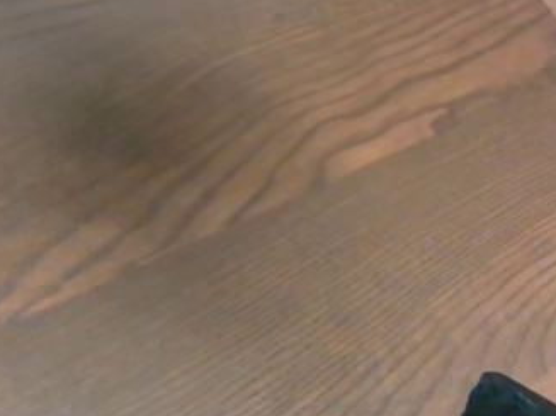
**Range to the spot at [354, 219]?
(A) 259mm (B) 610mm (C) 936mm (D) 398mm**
(D) 398mm

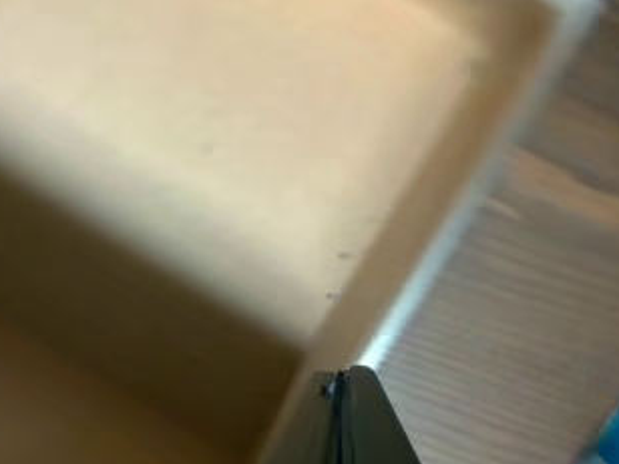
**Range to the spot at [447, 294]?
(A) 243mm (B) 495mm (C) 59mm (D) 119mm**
(A) 243mm

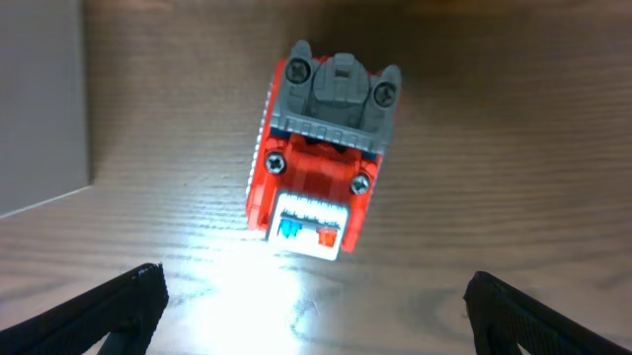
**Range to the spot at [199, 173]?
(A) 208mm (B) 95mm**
(A) 208mm

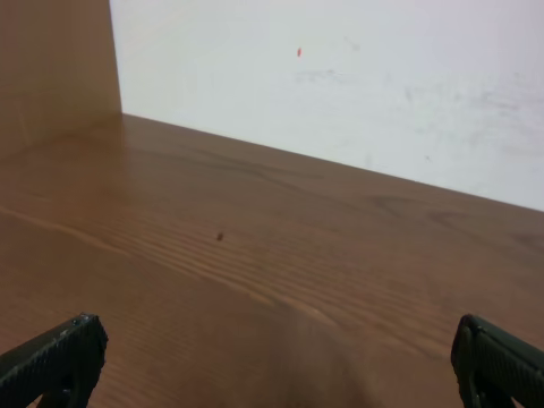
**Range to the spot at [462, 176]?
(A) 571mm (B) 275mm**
(A) 571mm

